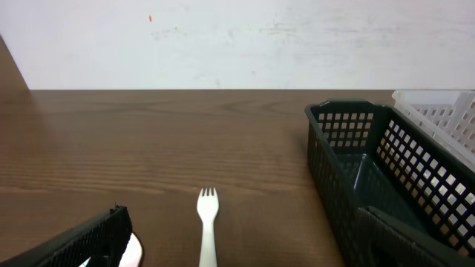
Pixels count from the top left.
Q1. The black basket at x=396, y=185: nearer than 20 cm to the end effector's fingertips?
A1. No

Q2. Is the white basket at x=439, y=110 still farther away than 20 cm along the line the tool tip is pointing?
A2. Yes

Q3. Relative to the TCP, is the white basket at x=439, y=110 off to the right?
A3. Yes

Q4. What side-to-side motion aligns the claw with the white fork at x=208, y=204? Measure in cm.
A4. Approximately 3.7 cm to the left.

Q5. tcp to the white fork at x=208, y=204 along the approach axis, how far
Measure in cm.
A5. Still 15.5 cm.

